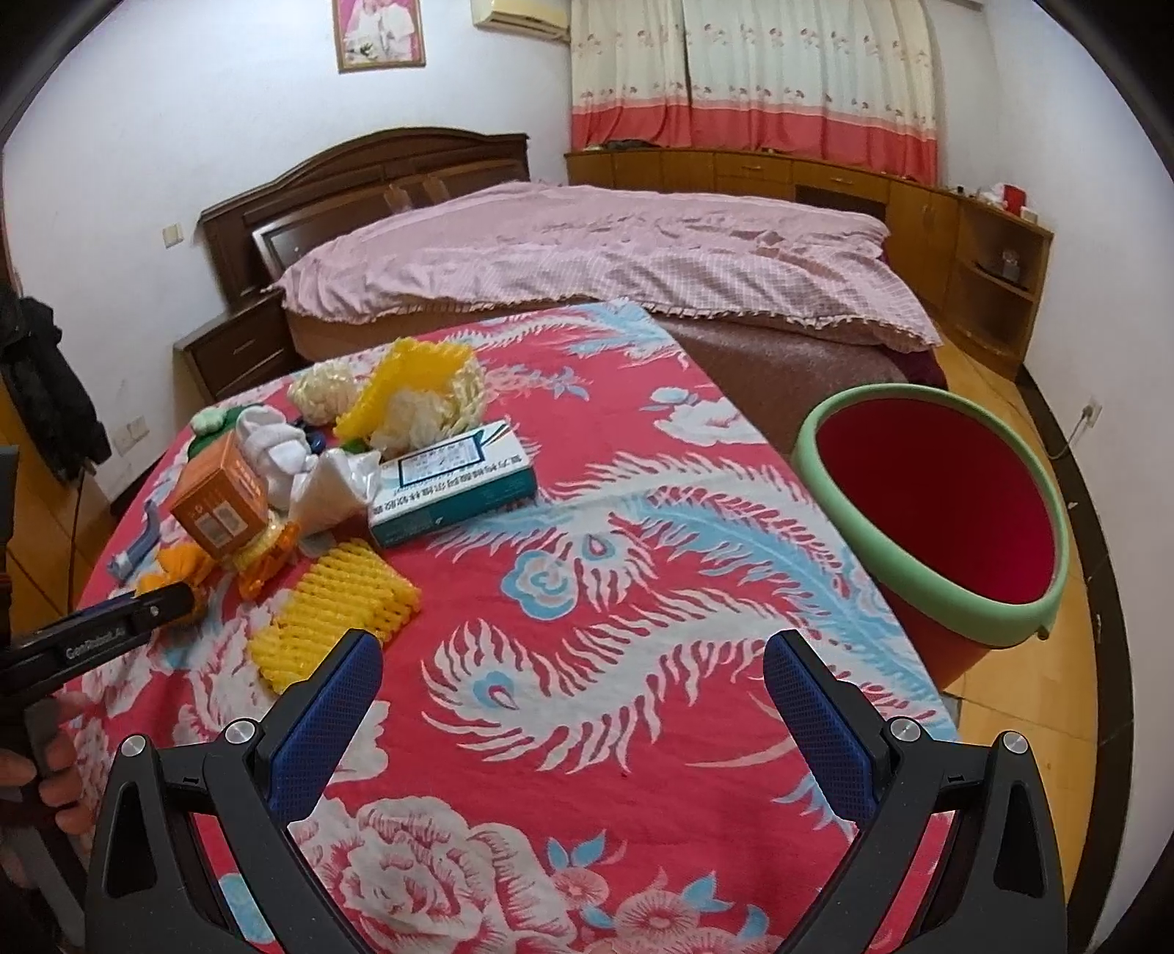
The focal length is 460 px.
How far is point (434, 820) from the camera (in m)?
0.122
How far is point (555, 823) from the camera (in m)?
0.120
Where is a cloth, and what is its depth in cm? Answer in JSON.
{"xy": [587, 514], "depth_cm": 22.4}
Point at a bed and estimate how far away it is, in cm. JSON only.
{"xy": [587, 248], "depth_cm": 86.9}
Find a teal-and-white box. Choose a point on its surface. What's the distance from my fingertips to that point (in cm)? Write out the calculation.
Where the fingertips would meet: at (581, 627), depth ≈ 12.9 cm
Teal-and-white box: at (452, 488), depth ≈ 22.0 cm
Forward = object depth − fingertip depth = 22.0 − 12.9 = 9.1 cm
Right of the fingertips ≈ -6.3 cm
Down from the fingertips ≈ -4.3 cm
Straight-line distance = √(forward² + right² + down²) = √(9.1² + (-6.3)² + (-4.3)²) = 11.9 cm
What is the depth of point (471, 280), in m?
0.914
